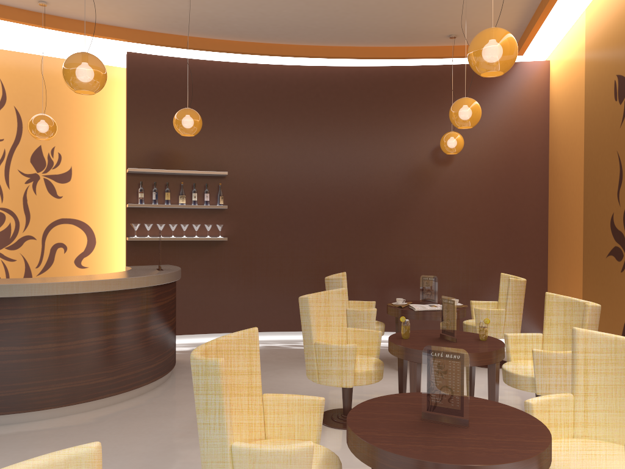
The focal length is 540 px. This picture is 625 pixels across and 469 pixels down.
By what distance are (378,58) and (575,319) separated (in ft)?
14.8

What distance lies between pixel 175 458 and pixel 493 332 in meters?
3.69

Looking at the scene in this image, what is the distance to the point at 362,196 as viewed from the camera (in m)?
7.55

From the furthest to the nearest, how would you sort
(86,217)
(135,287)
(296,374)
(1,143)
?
(86,217)
(1,143)
(296,374)
(135,287)

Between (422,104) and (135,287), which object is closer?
(135,287)

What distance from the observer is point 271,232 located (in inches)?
295

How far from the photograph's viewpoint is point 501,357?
12.8 feet

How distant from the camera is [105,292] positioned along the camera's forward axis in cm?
458

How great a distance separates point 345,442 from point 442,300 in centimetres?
130

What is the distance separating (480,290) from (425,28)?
11.5 ft

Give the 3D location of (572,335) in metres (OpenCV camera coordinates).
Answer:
(1.38, 0.54, 2.88)

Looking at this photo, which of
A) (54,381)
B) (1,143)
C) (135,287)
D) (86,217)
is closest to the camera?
(54,381)

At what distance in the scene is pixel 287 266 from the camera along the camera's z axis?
7526 millimetres

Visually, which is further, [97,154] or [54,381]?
[97,154]

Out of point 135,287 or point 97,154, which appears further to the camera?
point 97,154

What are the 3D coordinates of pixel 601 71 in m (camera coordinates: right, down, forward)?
(2.79, -1.58, 5.23)

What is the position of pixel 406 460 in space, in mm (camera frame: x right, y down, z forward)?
(352, 848, 2035)

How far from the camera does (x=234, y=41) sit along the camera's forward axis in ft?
23.4

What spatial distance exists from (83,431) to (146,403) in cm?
71

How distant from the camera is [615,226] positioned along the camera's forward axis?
4.84 metres

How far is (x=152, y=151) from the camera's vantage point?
279 inches

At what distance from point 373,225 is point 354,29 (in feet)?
8.46

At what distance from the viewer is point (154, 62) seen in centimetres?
709
